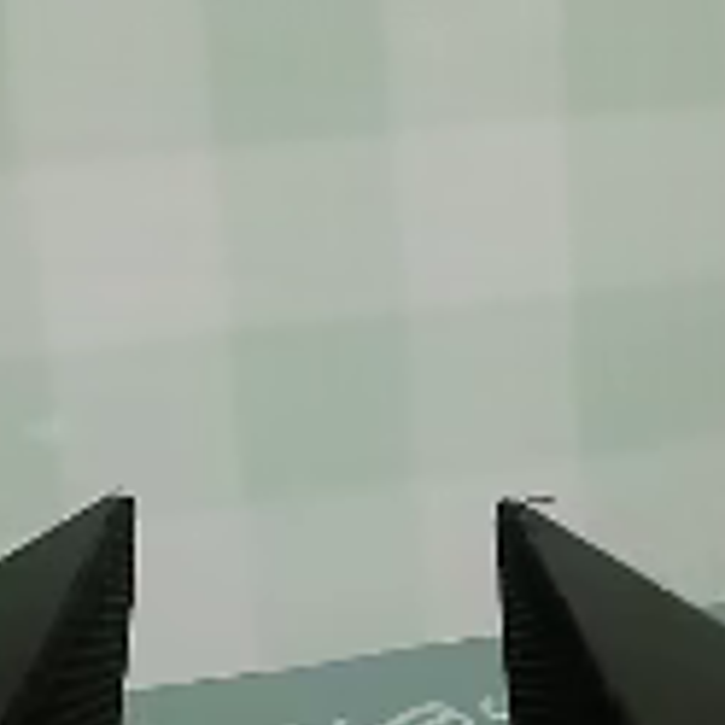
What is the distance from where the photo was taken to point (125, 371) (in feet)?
0.988

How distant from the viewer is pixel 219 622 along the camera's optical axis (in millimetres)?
313

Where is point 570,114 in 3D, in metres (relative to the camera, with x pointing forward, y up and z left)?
(0.313, 0.055, -0.046)

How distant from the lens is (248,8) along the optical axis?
29.5 centimetres

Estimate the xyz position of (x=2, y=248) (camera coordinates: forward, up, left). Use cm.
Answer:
(29.3, 2.4, 7.5)

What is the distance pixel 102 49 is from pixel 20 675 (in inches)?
8.98

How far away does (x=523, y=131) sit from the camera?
311 millimetres

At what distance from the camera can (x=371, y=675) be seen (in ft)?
1.057

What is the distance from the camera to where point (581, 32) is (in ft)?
1.018

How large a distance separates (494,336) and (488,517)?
0.042 metres

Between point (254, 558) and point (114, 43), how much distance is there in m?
0.116

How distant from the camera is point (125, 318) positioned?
0.300m

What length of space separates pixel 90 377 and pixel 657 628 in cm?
22.3

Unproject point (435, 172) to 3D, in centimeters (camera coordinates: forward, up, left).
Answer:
(30.9, 4.2, -1.6)

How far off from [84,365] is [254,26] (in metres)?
0.081

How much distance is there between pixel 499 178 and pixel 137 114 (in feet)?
0.264

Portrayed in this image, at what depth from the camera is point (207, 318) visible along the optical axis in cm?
30.3

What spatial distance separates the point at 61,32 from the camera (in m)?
0.288
